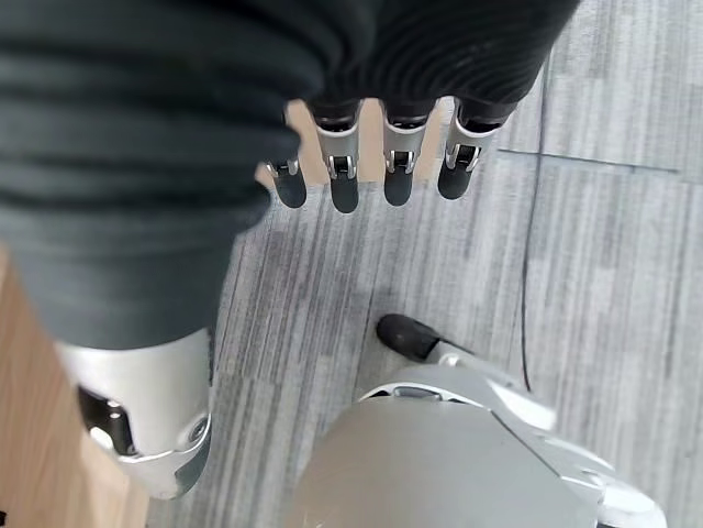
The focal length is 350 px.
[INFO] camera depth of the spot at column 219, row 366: 65.6 centimetres
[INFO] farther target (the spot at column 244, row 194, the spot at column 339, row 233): the spot at column 339, row 233
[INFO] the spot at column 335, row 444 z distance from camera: 15.6 centimetres
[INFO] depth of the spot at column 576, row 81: 62.5 centimetres
